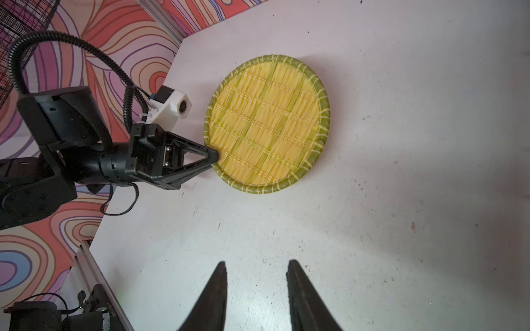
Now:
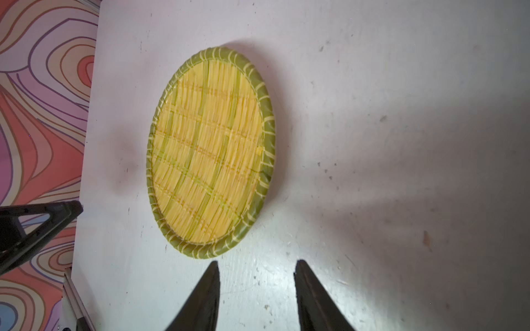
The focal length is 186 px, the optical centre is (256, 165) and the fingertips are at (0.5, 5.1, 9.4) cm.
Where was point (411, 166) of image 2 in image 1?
[409, 188]
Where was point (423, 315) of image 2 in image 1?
[409, 267]
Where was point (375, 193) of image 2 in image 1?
[388, 200]
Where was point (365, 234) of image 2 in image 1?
[379, 222]
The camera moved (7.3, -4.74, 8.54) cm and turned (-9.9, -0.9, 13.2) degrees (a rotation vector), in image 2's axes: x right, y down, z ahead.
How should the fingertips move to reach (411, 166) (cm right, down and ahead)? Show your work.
Match in image 1: (409, 188)
Lens distortion: small, but non-square pixels can throw off triangulation
Estimated depth ≈ 9.9 cm
Right of the camera = (x − centre x) × depth / focal length = (411 − 256) × 9.9 / 186 = 8.2 cm
Down from the camera = (y − centre y) × depth / focal length = (166 − 165) × 9.9 / 186 = 0.1 cm
Offset = (right, down, depth) − fingertips = (8.2, 0.1, 9.9) − (0.5, 5.1, 9.4) = (7.7, -5.0, 0.5) cm
Between the fingers? no
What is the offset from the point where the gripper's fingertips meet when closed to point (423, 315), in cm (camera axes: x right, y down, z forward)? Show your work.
Match in image 1: (409, 267)
Lens distortion: small
With the camera's turn undone = (409, 267) rotated by (9.9, 0.9, -13.2) degrees = (420, 195)
Parallax in y = 195 − 315 = -120 px
Pixels from centre = 195 − 165 = 30 px
Depth = (focal length × move down − pixels from centre × move ahead) / parallax = (186 × (-4.74) − 30 × 8.54) / (-120) = (-881.64 − 256.2) / (-120) = -1137.84 / (-120) = 9.5 cm
Right of the camera ≈ 8.6 cm
Down from the camera ≈ 7.2 cm
Offset = (right, down, depth) − fingertips = (8.6, 7.2, 9.5) − (0.5, 5.1, 9.4) = (8.1, 2.1, 0.1) cm
Between the fingers? no
